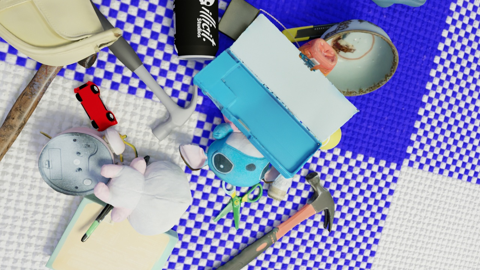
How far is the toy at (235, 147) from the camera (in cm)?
65.9
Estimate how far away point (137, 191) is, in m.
0.560
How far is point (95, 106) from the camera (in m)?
0.607
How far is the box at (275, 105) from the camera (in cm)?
61.2
